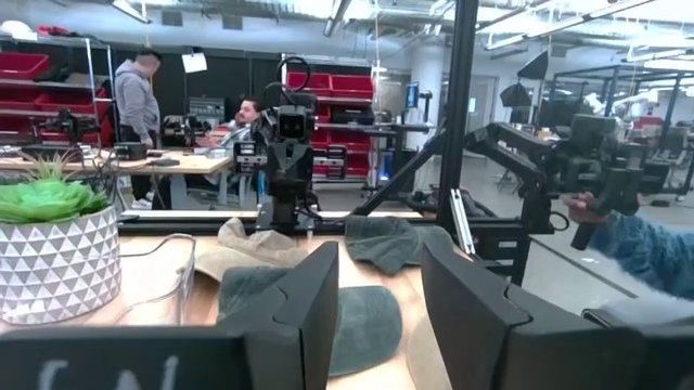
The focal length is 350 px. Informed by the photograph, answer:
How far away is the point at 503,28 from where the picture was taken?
173.24 inches

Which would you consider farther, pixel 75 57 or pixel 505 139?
pixel 75 57

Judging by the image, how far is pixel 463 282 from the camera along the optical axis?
0.246ft

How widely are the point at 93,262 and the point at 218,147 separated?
97.80 inches

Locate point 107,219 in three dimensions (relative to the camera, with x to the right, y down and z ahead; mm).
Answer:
(-324, 27, 466)

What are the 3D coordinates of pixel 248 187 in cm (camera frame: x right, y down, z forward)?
(-85.4, -9.4, 296.7)

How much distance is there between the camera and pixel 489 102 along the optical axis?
455.8 cm

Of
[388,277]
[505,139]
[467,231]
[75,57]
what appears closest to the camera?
[388,277]

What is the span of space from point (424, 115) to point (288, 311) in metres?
4.418

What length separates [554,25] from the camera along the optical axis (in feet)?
13.978

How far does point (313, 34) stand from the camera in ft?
15.714

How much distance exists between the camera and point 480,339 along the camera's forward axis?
0.223 feet

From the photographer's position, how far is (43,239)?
1.319 feet

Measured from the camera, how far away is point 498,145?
933 millimetres

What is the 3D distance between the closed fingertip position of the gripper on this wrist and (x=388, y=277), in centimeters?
49.3

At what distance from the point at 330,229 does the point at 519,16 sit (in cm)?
477.5

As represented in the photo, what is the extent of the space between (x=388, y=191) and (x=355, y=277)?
10.31 inches

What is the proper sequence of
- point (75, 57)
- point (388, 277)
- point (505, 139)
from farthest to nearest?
point (75, 57) → point (505, 139) → point (388, 277)

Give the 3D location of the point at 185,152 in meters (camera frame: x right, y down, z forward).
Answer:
(-1.190, -0.341, 2.537)

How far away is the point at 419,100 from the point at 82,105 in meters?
3.918

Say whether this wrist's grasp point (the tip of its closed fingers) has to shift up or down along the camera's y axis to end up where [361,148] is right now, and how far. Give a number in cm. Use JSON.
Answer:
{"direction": "up", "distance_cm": 66.1}

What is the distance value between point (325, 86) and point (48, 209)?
13.731ft

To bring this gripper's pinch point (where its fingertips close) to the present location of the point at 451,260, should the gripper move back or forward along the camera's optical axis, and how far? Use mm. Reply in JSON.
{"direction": "back", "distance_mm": 21}

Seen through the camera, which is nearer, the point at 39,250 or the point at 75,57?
the point at 39,250

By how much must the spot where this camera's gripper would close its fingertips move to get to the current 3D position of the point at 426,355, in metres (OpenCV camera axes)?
(0.077, 0.158, 0.285)

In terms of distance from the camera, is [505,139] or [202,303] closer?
[202,303]

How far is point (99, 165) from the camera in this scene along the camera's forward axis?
6.366 feet
